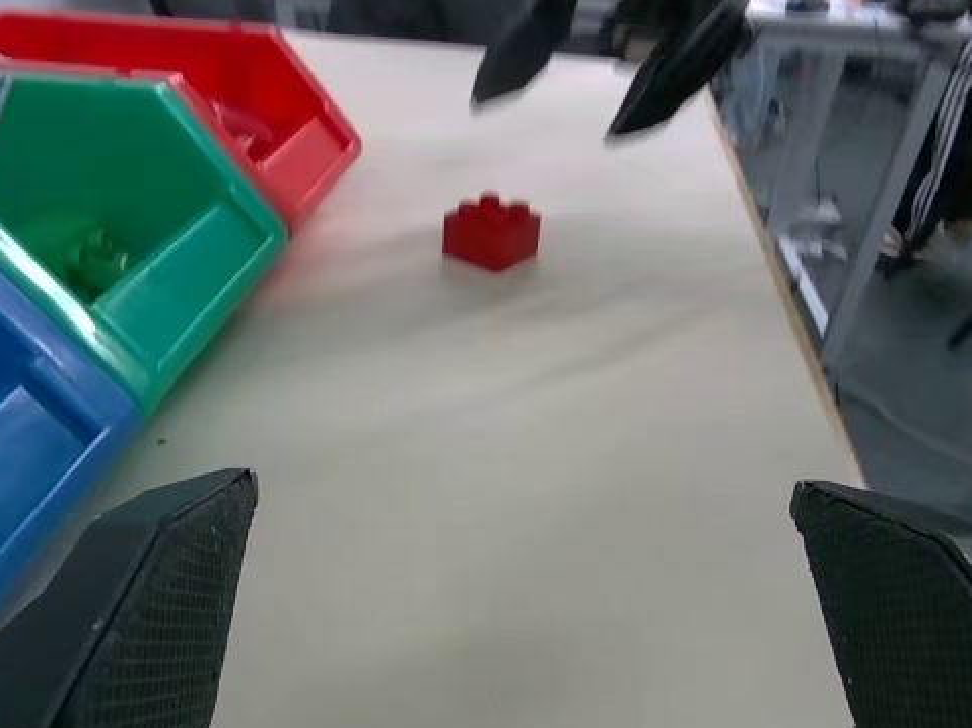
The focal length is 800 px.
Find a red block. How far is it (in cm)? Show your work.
Location: (490, 234)
Edges: (448, 218), (537, 246)
Span in pixels = sqrt((537 - 448)^2 + (246 - 218)^2) = 93 px
Real span: about 4.1 cm
Distance = focal length * real span / span in pixels = 800 * 4.1 / 93 = 35.3 cm
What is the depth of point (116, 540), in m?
0.074
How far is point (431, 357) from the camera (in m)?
0.286
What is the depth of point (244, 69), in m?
0.377
